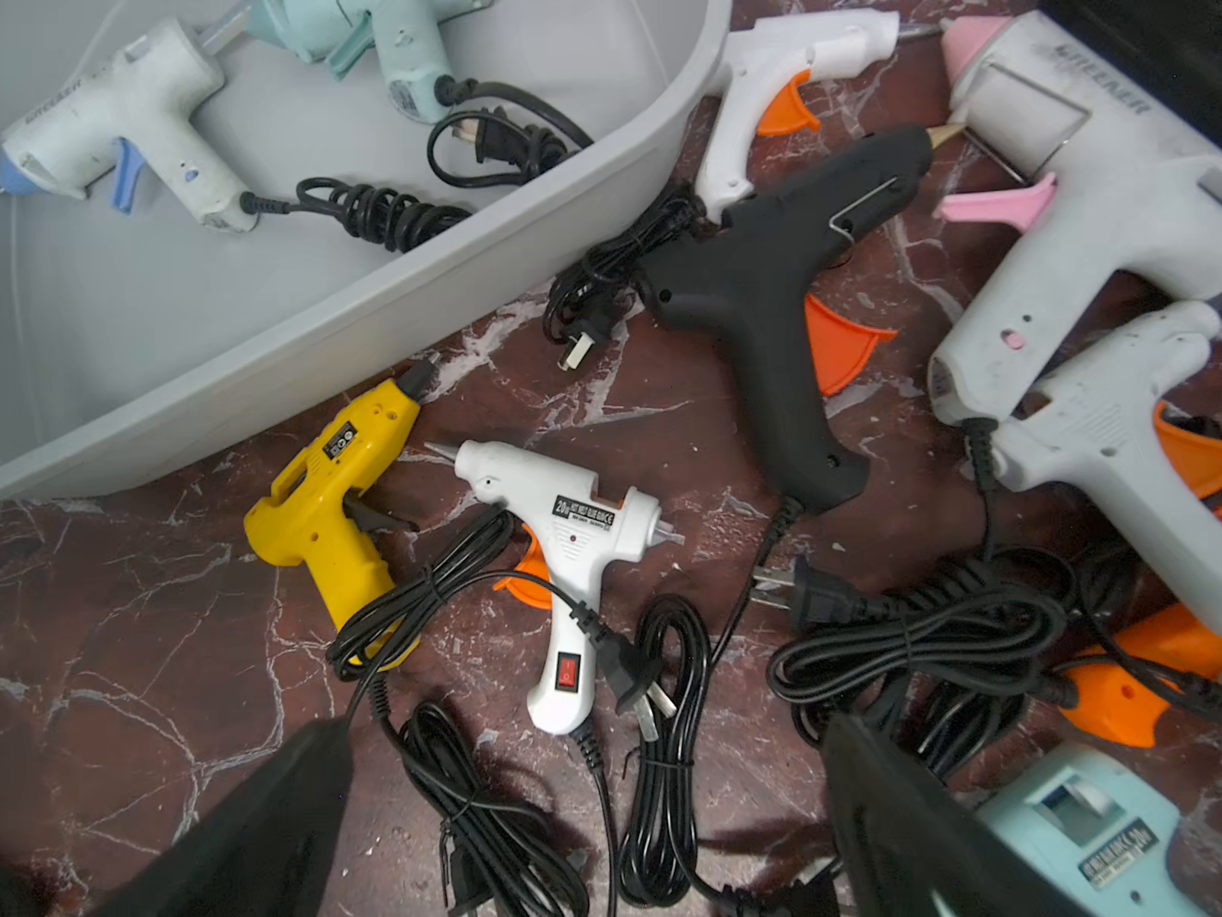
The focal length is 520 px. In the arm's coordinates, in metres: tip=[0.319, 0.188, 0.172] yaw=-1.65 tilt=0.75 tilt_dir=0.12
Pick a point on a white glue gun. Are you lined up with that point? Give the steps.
White glue gun: at (1142, 202)
Going straight down, the gripper lands at: (638, 667)
Offset right in the image ≈ 0.210 m
Offset up in the image ≈ 0.174 m
Image right, in the arm's axes = (cos(yaw), sin(yaw)) = (cos(-1.65), sin(-1.65)) = (-0.079, -0.997)
Image up, in the arm's axes = (-sin(yaw), cos(yaw)) = (0.997, -0.079)
Move = offset right * image right + offset up * image up = 0.210 * (-0.079, -0.997) + 0.174 * (0.997, -0.079) = (0.157, -0.223) m
Target = tip + move = (0.319, 0.188) + (0.157, -0.223) = (0.476, -0.035) m
Distance to move = sqrt(0.157^2 + (-0.223)^2) = 0.273 m
Lined up (within 0.02 m)? 0.273 >= 0.02, so no
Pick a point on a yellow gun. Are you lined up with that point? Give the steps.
Yellow gun: at (298, 523)
Going straight down, the gripper lands at: (638, 667)
Offset right in the image ≈ -0.173 m
Offset up in the image ≈ 0.058 m
Image right, in the arm's axes = (cos(yaw), sin(yaw)) = (cos(-1.65), sin(-1.65)) = (-0.079, -0.997)
Image up, in the arm's axes = (-sin(yaw), cos(yaw)) = (0.997, -0.079)
Move = offset right * image right + offset up * image up = -0.173 * (-0.079, -0.997) + 0.058 * (0.997, -0.079) = (0.071, 0.168) m
Target = tip + move = (0.319, 0.188) + (0.071, 0.168) = (0.390, 0.356) m
Distance to move = sqrt(0.071^2 + 0.168^2) = 0.182 m
Lined up (within 0.02 m)? 0.182 >= 0.02, so no
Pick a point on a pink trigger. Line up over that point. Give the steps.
Pink trigger: at (1016, 208)
Going straight down, the gripper lands at: (638, 667)
Offset right in the image ≈ 0.174 m
Offset up in the image ≈ 0.186 m
Image right, in the arm's axes = (cos(yaw), sin(yaw)) = (cos(-1.65), sin(-1.65)) = (-0.079, -0.997)
Image up, in the arm's axes = (-sin(yaw), cos(yaw)) = (0.997, -0.079)
Move = offset right * image right + offset up * image up = 0.174 * (-0.079, -0.997) + 0.186 * (0.997, -0.079) = (0.172, -0.188) m
Target = tip + move = (0.319, 0.188) + (0.172, -0.188) = (0.491, 0.000) m
Distance to move = sqrt(0.172^2 + (-0.188)^2) = 0.255 m
Already lined up (within 0.02 m)? 0.255 >= 0.02, so no
